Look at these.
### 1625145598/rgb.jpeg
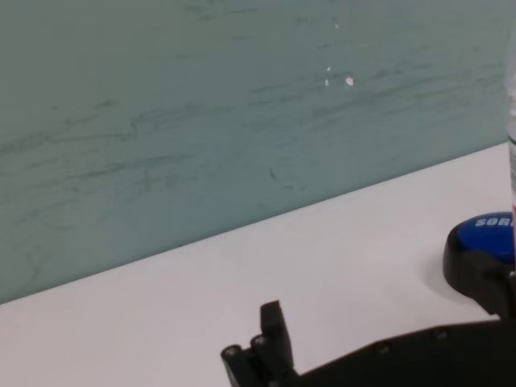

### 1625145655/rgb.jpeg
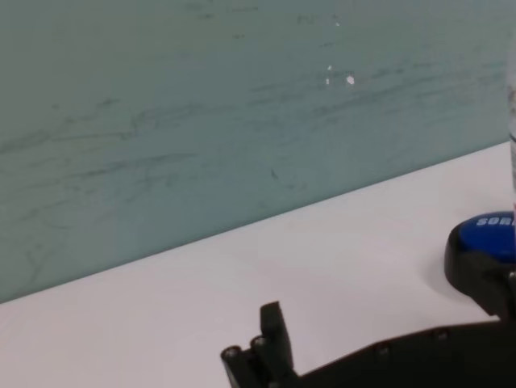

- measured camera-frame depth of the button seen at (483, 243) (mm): 324
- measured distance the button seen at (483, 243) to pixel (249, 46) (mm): 287
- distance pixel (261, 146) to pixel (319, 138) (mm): 67
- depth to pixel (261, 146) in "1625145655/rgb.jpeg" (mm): 514
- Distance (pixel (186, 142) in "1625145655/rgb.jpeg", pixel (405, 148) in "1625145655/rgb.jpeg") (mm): 257
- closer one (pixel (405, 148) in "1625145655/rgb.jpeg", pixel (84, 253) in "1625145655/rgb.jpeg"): pixel (84, 253) in "1625145655/rgb.jpeg"
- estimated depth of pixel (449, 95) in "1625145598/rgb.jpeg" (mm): 565
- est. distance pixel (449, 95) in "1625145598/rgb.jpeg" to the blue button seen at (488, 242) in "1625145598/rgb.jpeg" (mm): 292
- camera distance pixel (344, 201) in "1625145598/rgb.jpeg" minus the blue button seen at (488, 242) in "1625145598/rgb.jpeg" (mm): 214
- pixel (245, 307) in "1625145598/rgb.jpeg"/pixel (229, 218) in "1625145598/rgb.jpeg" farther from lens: pixel (229, 218) in "1625145598/rgb.jpeg"
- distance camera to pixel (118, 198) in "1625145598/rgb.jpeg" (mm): 486
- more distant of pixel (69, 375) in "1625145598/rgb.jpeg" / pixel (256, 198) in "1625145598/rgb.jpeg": pixel (256, 198) in "1625145598/rgb.jpeg"
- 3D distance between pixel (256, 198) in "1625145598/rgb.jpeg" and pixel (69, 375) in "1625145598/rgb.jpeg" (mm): 257
